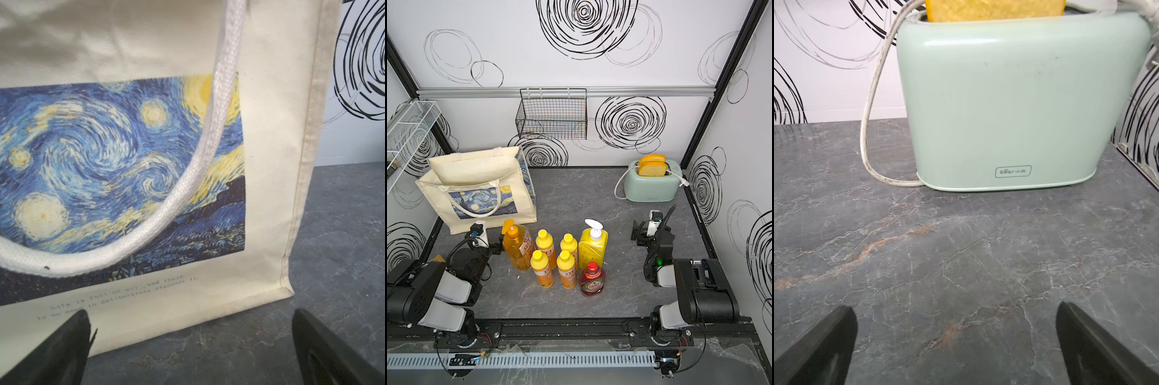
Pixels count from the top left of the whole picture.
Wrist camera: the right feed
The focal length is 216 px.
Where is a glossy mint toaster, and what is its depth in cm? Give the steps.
Location: (1013, 100)
Edge pixels: (905, 106), (1128, 95)
Size in pixels = √((1128 − 905)² + (106 − 95)²) = 223 px
Physical size ≈ 20.6 cm
Distance = focal length × physical size / size in pixels = 216 × 20.6 / 223 = 20.0 cm
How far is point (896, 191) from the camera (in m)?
0.285
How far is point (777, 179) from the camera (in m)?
0.315
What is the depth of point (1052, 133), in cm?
20.3
